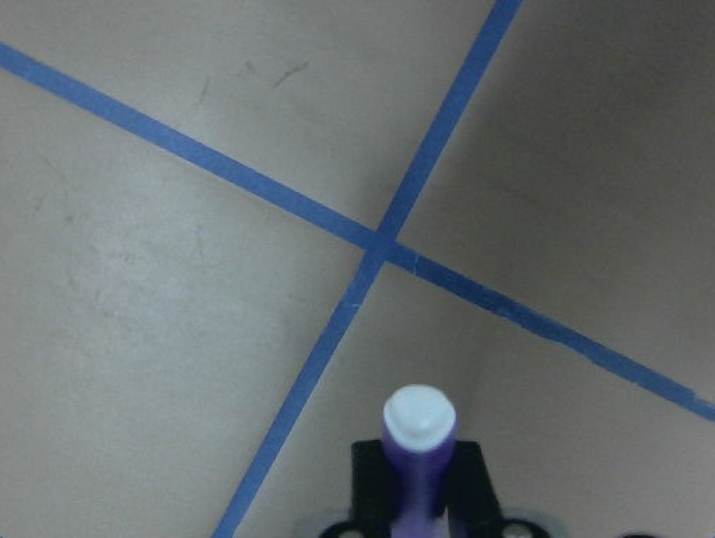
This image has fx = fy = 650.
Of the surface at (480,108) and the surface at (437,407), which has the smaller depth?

The surface at (437,407).

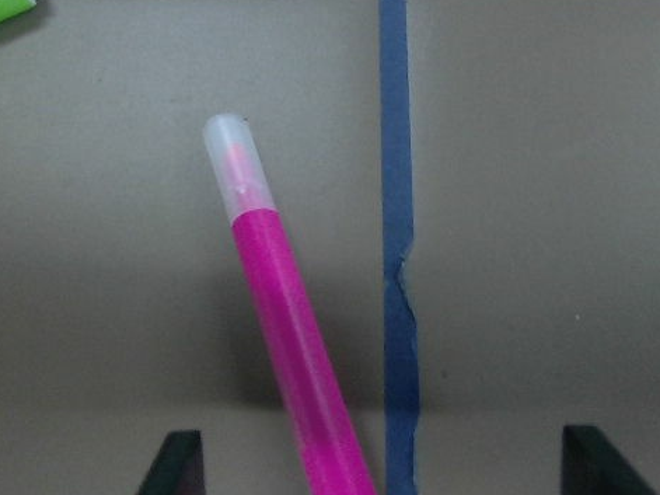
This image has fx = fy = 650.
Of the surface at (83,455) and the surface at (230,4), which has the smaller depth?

The surface at (83,455).

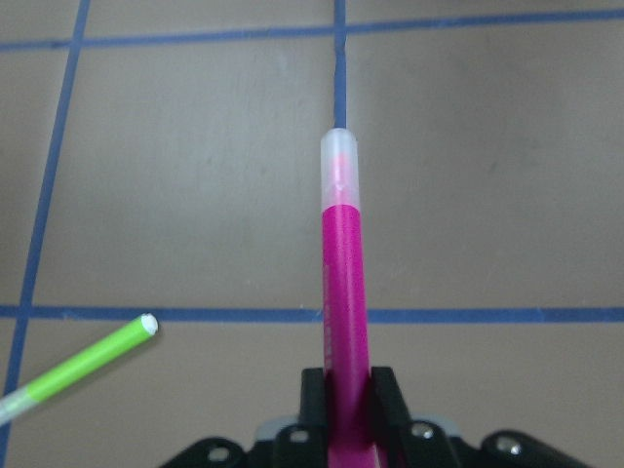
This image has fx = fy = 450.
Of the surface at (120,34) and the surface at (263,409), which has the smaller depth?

The surface at (263,409).

